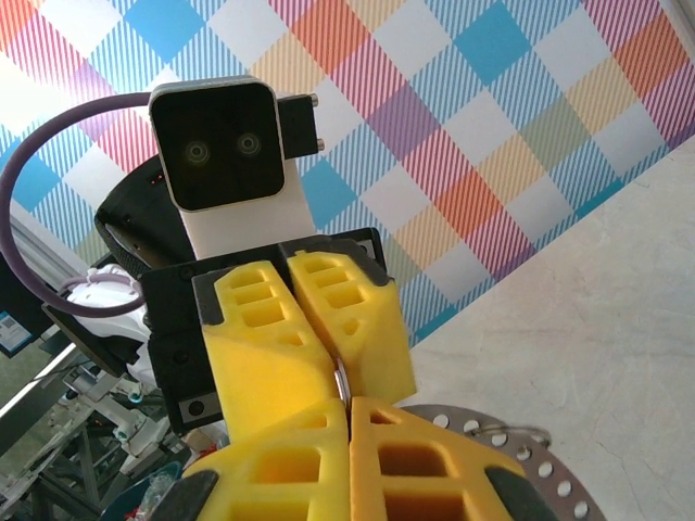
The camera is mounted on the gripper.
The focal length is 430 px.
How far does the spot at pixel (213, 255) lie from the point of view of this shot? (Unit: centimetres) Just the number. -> 17.2
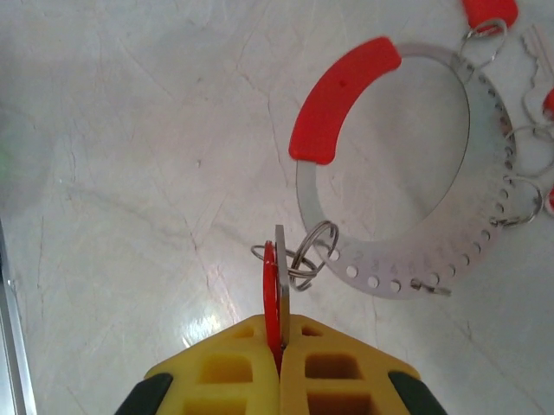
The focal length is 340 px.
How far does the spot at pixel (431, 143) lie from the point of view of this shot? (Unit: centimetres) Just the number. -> 17.1
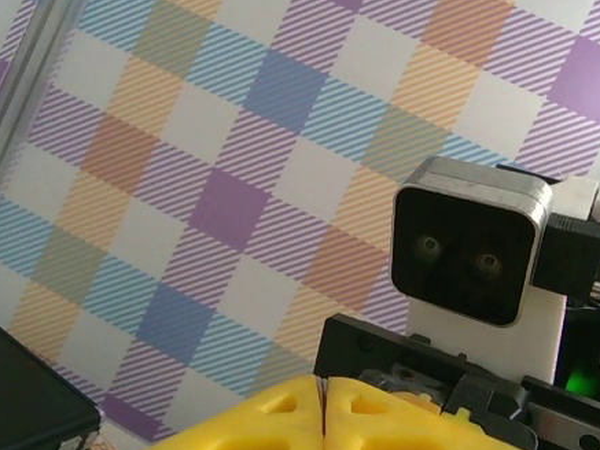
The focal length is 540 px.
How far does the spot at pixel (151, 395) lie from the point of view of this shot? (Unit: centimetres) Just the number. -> 76.2
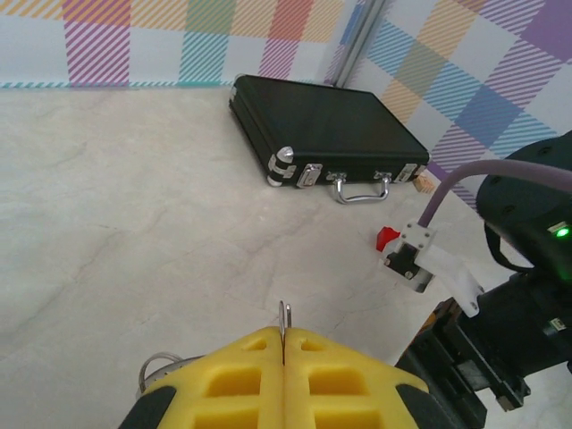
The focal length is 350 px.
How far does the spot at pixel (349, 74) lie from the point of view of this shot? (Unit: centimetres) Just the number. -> 86.3
